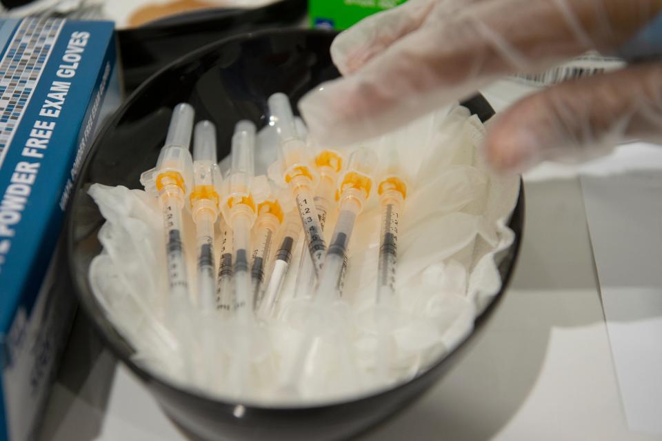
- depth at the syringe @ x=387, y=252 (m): 0.353
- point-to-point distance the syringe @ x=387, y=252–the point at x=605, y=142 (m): 0.093
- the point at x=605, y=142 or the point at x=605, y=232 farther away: point at x=605, y=232
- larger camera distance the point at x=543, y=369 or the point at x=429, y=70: point at x=543, y=369
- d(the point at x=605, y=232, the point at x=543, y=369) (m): 0.080
